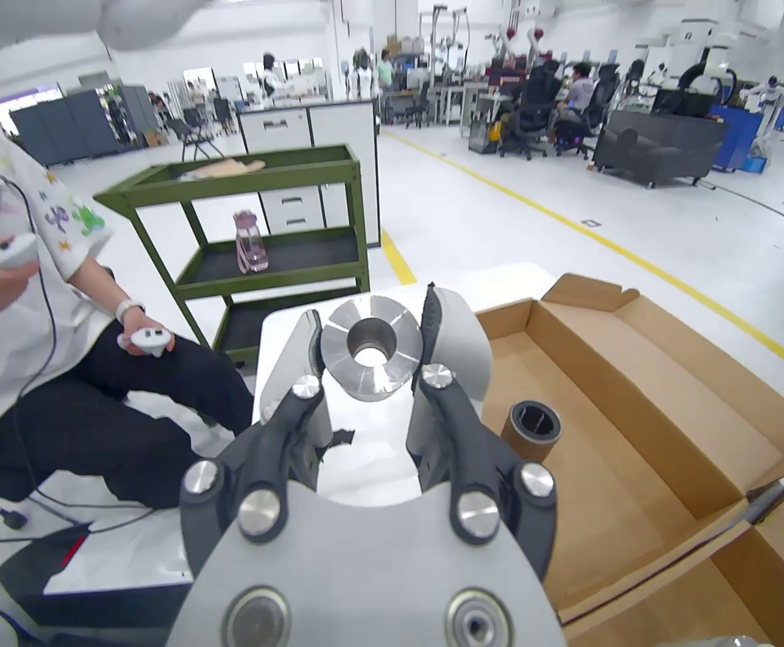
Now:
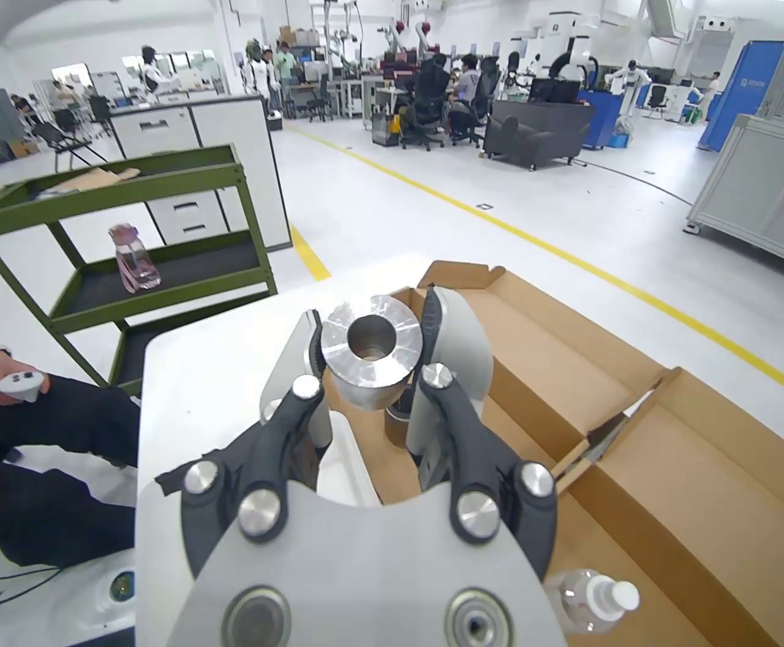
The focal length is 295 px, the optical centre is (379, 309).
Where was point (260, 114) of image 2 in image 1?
[370, 117]
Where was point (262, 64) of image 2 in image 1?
[368, 71]
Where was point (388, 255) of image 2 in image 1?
[475, 264]
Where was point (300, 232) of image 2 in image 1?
[389, 234]
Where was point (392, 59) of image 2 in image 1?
[500, 66]
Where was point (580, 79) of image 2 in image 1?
[714, 93]
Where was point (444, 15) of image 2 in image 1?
[556, 21]
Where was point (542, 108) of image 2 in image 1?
[668, 121]
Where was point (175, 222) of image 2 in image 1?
[281, 214]
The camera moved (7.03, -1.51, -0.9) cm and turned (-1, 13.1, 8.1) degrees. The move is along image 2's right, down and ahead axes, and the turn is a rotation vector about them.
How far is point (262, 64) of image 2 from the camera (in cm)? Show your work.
Same point in image 1: (368, 71)
Lens distortion: too large to triangulate
Estimated depth ≈ 457.1 cm
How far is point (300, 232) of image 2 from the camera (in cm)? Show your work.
Same point in image 1: (389, 234)
Lens distortion: small
With the camera's turn undone = (389, 234) rotated by (1, -13.1, -8.1) degrees = (309, 231)
Parallax in x = 309 − 300 = 9 px, too small to triangulate
Estimated depth ≈ 217.2 cm
